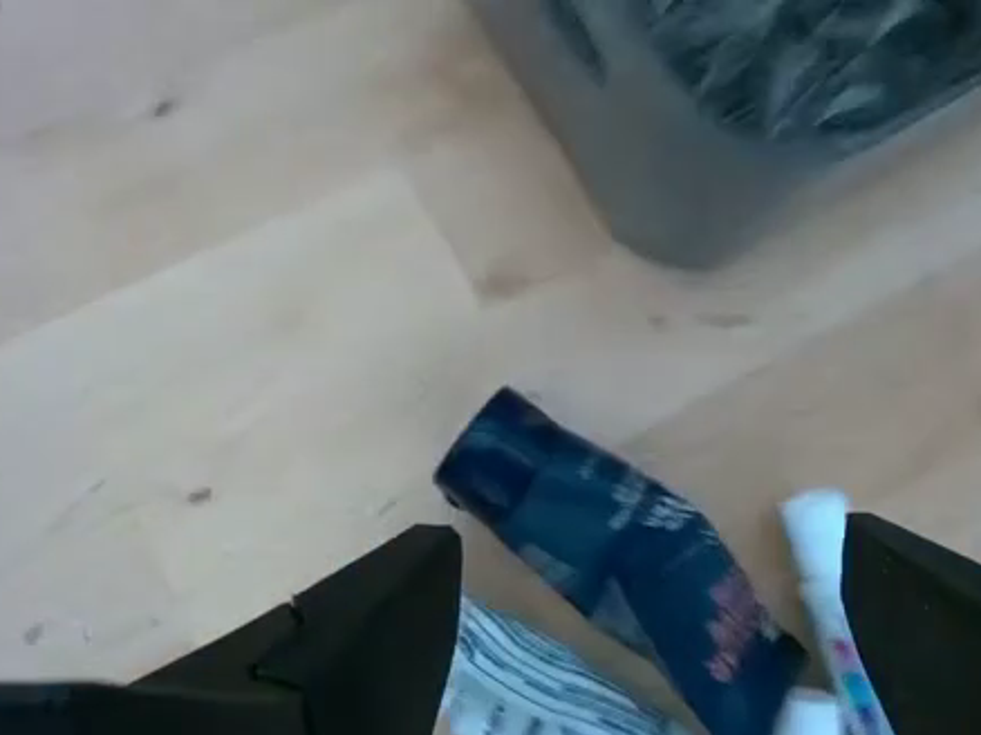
When the wrist drifts right in the image from above the white-and-pale-blue tube at x=529, y=715, is it going away from or toward the white tube at x=825, y=639?
toward
In a horizontally flipped copy of this photo, which side of the white tube at x=825, y=639 would the dark blue tube at x=610, y=559 be on: left or right?
right
